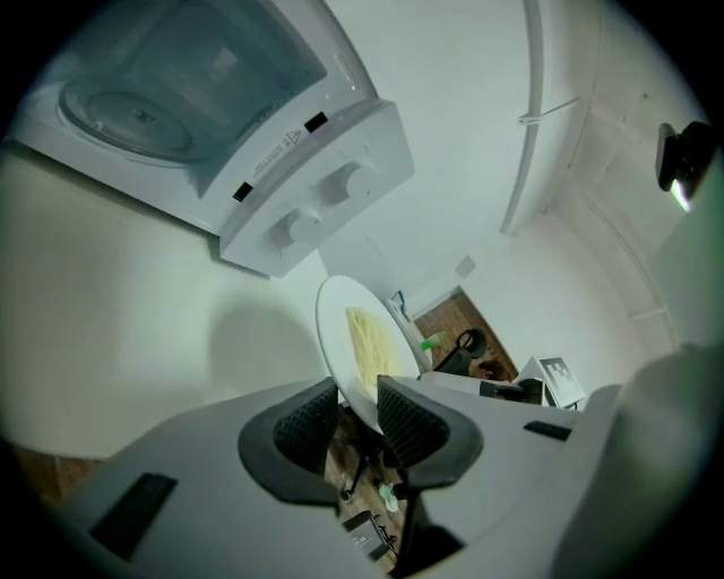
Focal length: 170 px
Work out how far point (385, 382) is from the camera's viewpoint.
0.099m

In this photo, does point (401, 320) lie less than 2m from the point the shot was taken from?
yes

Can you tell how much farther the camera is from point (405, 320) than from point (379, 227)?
0.585m

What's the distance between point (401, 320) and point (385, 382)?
1.147m

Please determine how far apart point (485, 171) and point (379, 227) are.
0.758m

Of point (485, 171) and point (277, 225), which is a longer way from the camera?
point (485, 171)

